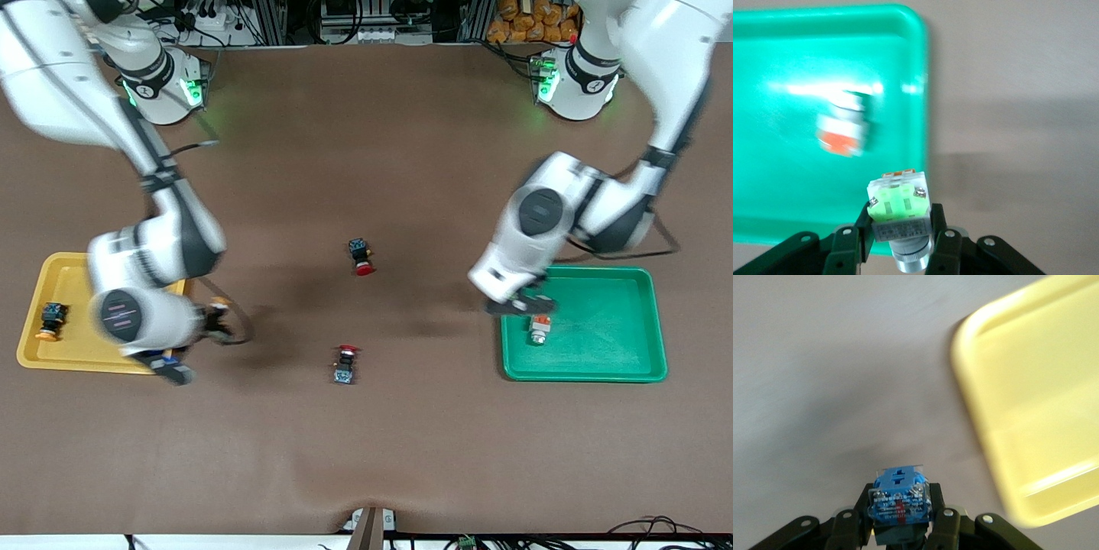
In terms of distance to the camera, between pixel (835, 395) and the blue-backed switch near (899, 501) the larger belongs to pixel (835, 395).
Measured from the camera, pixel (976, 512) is 29 centimeters away.
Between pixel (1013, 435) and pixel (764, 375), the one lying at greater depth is pixel (1013, 435).
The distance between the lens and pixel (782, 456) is 24 centimeters.
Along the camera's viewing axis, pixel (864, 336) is 21 centimeters out.
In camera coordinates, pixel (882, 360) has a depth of 22 centimeters.
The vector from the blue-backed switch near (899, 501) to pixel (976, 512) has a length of 21 centimeters.
